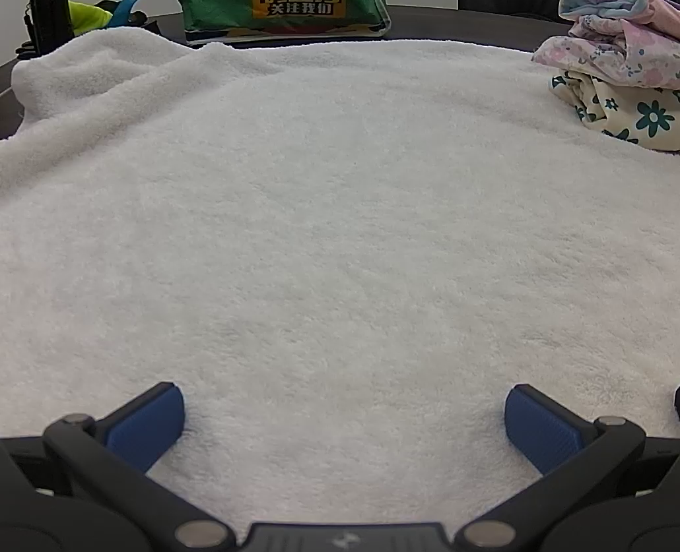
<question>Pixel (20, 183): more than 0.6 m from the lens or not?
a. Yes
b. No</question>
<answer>b. No</answer>
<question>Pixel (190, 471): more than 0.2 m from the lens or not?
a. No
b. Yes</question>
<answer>a. No</answer>
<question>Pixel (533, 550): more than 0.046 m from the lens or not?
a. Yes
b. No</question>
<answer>a. Yes</answer>
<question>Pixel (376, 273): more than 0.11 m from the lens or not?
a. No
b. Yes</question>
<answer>b. Yes</answer>
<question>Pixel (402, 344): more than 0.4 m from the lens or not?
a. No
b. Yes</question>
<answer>a. No</answer>
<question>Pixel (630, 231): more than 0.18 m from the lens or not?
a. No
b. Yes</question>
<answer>b. Yes</answer>
